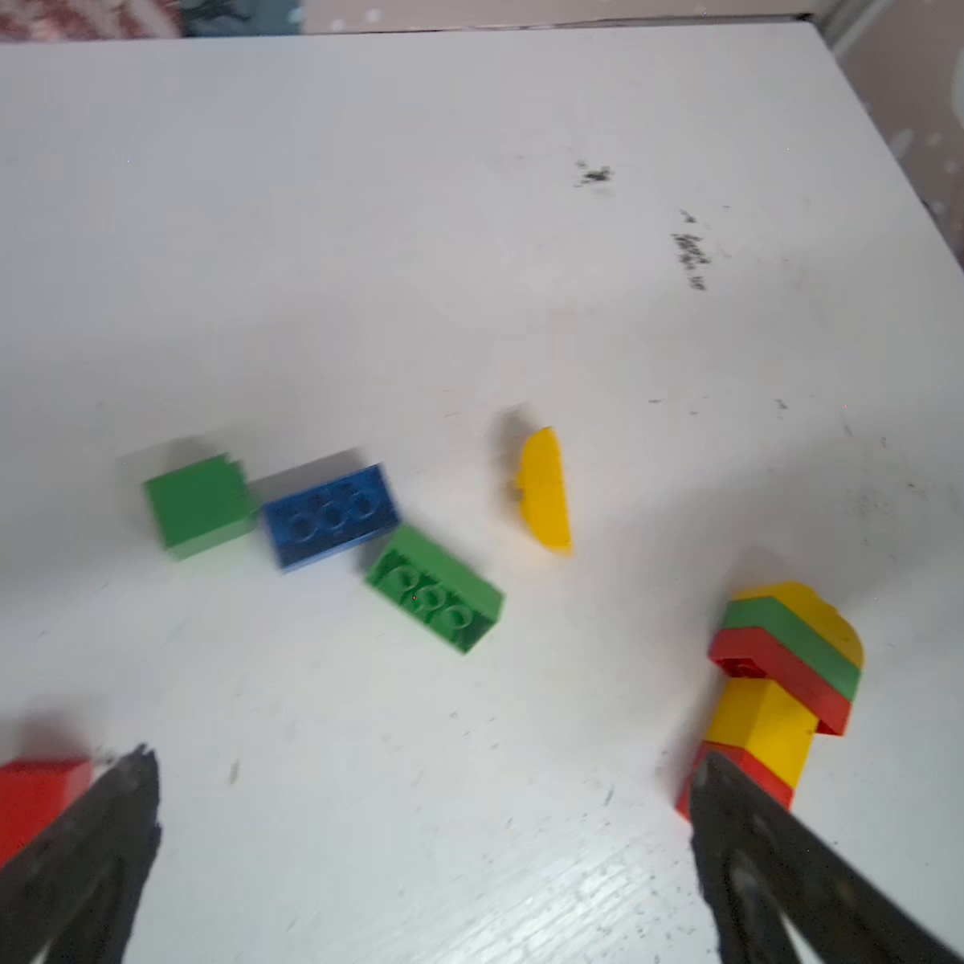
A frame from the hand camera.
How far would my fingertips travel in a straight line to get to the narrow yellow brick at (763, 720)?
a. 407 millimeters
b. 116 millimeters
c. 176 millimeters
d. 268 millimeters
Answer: d.
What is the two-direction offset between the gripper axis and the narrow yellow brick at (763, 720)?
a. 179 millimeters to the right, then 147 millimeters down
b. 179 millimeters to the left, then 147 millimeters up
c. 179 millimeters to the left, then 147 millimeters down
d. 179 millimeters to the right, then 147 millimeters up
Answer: a.
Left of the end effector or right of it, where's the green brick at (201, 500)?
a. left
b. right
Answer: a.
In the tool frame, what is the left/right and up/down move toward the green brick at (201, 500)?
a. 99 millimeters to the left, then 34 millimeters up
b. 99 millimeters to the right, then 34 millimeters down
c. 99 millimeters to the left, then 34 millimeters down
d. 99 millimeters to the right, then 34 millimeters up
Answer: c.
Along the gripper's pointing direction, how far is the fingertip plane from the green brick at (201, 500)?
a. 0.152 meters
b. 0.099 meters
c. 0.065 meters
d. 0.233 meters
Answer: a.
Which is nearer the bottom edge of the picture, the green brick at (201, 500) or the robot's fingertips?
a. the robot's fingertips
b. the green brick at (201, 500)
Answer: a.
